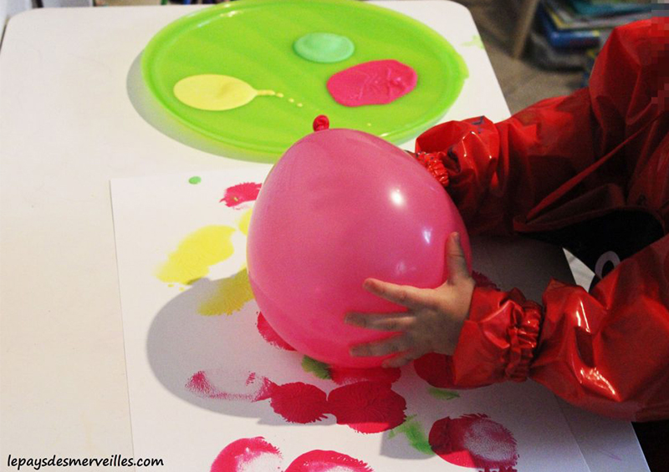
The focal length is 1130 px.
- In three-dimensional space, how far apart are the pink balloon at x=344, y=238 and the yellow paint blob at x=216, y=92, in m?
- Roughly 0.42 m
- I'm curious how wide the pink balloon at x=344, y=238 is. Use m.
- Roughly 0.18 m
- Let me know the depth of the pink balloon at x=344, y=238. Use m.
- Roughly 0.87 m
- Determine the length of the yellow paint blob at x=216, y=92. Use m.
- Roughly 0.11 m
